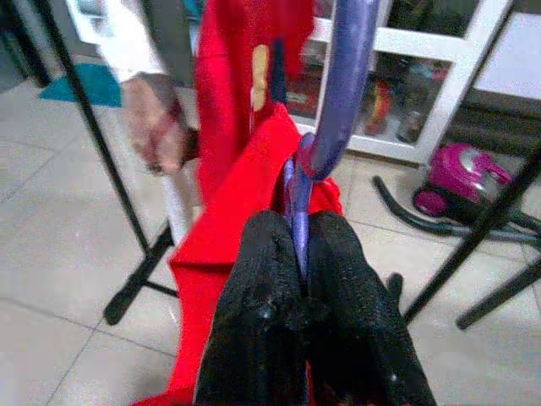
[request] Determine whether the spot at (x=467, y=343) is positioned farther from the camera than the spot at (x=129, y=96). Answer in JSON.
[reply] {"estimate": true}
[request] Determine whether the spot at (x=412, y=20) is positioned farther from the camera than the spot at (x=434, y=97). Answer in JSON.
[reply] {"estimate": false}
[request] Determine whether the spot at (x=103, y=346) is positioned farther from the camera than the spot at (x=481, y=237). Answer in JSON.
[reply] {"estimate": true}
